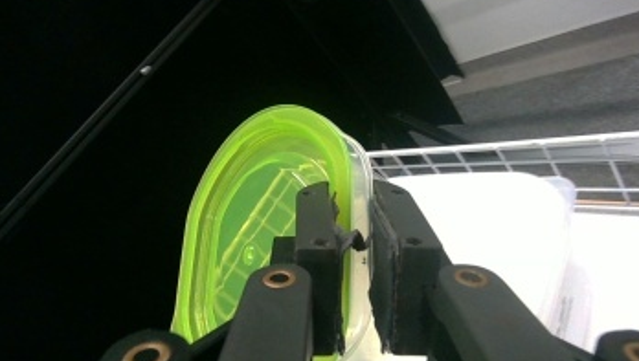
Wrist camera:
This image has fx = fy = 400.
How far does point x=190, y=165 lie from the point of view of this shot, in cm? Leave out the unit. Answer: 113.9
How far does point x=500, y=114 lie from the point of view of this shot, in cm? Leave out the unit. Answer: 158.0
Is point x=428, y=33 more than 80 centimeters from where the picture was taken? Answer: yes
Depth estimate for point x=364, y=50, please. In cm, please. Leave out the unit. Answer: 147.8
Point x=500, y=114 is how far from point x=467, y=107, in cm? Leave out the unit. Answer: 18.1
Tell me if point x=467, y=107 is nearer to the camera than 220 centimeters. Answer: yes
